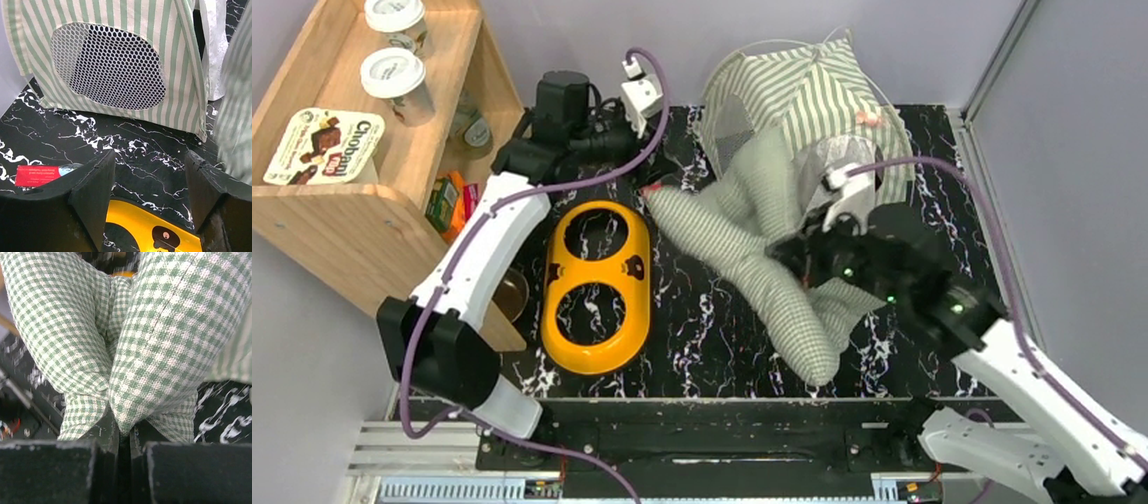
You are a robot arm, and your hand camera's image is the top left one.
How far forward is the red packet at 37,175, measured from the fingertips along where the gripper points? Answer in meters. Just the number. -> 0.100
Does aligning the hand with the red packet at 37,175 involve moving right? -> no
